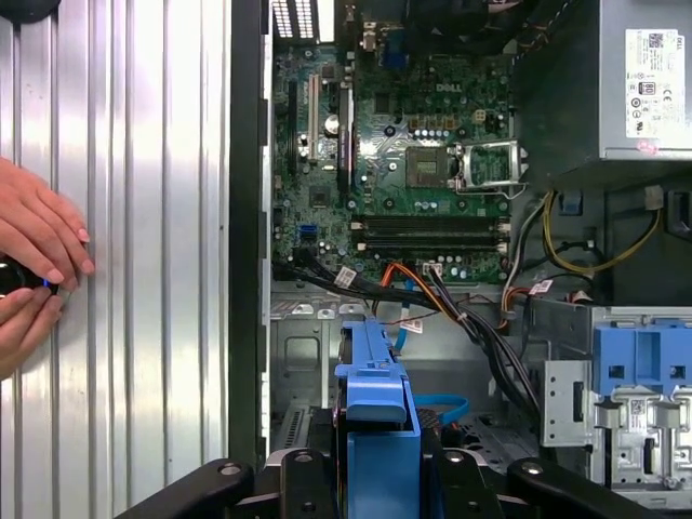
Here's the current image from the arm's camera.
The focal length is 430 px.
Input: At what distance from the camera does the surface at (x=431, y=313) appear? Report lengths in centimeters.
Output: 40.3 centimeters.
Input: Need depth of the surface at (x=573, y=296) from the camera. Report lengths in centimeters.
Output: 38.8 centimeters.
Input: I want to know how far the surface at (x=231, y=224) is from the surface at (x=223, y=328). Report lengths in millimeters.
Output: 211 millimeters.
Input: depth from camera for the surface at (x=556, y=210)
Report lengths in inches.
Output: 17.8 inches.
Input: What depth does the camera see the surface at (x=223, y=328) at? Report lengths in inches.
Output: 18.2 inches.
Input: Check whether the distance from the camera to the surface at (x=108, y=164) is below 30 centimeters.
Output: No.
